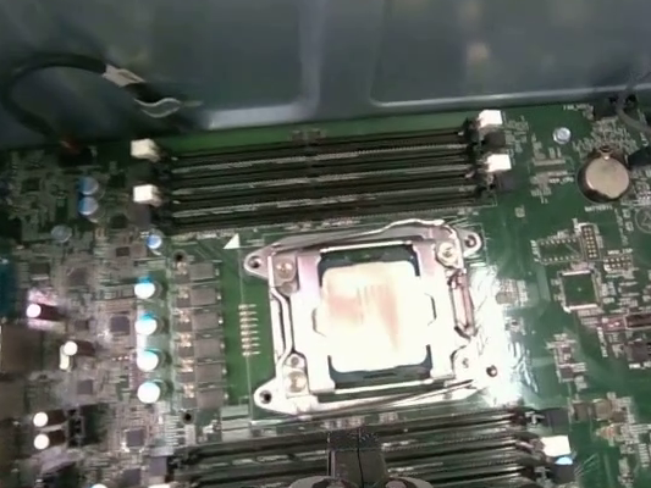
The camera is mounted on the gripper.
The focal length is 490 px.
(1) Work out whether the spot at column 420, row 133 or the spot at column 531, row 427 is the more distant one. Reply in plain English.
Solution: The spot at column 420, row 133 is further away.
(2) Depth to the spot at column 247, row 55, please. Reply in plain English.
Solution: 7.0 in or so.
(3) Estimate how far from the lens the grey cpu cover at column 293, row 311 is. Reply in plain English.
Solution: 7.8 in, roughly.
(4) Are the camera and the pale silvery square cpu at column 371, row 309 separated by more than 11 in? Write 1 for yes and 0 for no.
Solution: 0
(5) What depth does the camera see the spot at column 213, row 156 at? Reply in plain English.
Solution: Depth: 8.4 in.
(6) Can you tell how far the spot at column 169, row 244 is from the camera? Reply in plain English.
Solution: I'd say 8.2 in.
